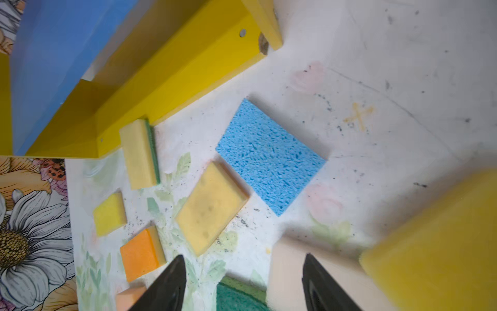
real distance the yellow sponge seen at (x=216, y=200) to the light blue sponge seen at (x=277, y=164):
9.6 centimeters.
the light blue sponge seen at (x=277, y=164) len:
12.0 centimeters.
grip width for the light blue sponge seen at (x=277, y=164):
7.5 centimeters.
